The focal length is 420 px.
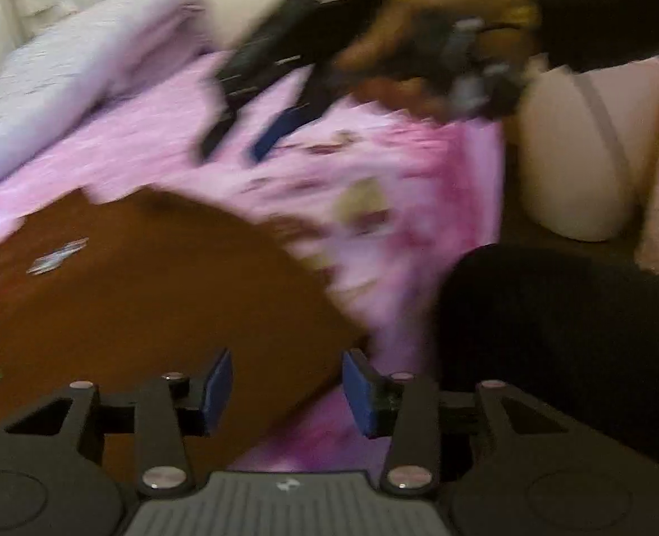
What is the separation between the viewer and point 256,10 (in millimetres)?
1133

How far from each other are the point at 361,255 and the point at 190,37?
1.23 metres

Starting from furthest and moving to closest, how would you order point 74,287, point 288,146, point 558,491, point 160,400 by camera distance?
point 288,146 > point 74,287 > point 160,400 > point 558,491

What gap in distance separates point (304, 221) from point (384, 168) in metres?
0.10

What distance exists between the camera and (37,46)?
98.4cm

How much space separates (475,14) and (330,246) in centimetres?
18.3

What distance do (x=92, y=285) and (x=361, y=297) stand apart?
0.20m

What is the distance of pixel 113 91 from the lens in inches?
36.65

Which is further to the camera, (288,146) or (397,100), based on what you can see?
(288,146)

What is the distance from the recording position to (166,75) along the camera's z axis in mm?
1073

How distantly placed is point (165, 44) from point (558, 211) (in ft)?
4.07

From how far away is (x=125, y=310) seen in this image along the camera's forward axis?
10.08 inches

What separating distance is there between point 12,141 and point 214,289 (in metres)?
0.80

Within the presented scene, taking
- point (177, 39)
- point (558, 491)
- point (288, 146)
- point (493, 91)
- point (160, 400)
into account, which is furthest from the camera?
point (177, 39)

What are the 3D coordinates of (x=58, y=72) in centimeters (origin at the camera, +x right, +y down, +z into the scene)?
(-67.9, -50.1, 80.3)

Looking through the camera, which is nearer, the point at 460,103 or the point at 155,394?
the point at 155,394

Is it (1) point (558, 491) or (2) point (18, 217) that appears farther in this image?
(2) point (18, 217)

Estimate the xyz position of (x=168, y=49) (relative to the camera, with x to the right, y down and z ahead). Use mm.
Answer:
(-480, -674, 1078)

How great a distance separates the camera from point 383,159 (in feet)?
1.26

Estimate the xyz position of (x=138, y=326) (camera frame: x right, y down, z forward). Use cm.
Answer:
(-12.1, 3.8, 24.3)

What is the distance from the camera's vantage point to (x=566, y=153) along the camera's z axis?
34.80 inches

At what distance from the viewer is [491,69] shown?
212 millimetres

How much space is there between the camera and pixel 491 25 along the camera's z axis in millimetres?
208
